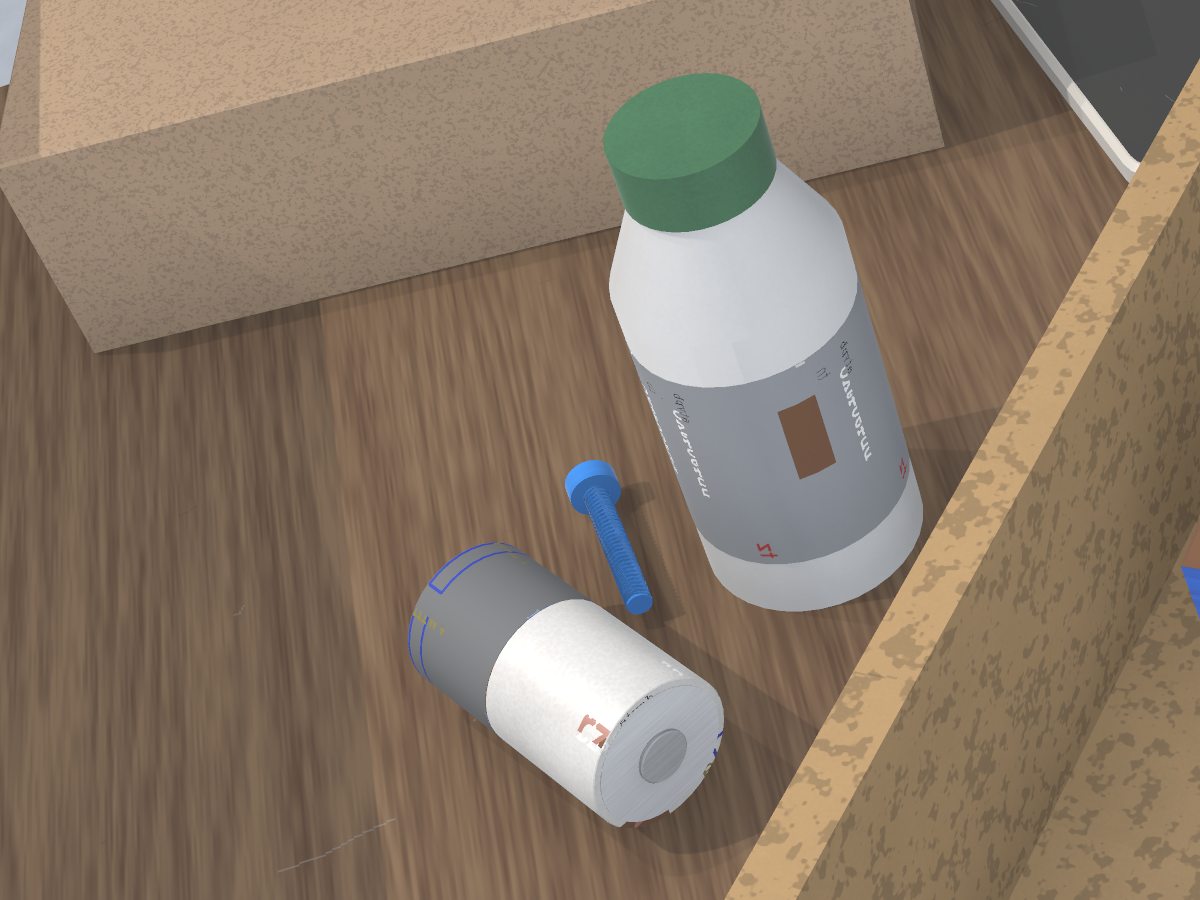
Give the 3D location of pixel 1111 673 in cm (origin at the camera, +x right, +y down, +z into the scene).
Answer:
(9.8, 4.3, 51.0)

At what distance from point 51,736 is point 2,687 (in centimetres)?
2.3

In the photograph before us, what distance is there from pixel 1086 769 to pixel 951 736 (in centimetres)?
6.1

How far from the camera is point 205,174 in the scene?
64.0 centimetres

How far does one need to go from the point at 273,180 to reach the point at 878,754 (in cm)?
27.3

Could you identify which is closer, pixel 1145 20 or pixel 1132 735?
pixel 1132 735

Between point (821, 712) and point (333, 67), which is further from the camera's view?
point (333, 67)

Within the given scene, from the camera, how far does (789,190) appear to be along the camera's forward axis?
50.1cm

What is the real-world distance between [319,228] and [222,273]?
2.8cm

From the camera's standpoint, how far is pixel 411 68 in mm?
621

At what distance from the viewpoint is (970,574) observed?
44.6 centimetres

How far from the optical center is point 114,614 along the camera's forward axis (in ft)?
2.00

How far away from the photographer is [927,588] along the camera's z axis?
44.6 centimetres

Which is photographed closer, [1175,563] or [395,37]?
[1175,563]

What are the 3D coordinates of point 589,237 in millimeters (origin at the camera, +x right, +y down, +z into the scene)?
(-3, -52, 657)

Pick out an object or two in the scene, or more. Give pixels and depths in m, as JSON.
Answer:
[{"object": "battery", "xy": [566, 684], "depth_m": 0.513}, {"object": "bottle", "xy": [756, 351], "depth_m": 0.501}]

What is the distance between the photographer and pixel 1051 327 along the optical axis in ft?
1.58

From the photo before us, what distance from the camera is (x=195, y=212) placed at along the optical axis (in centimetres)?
64.8
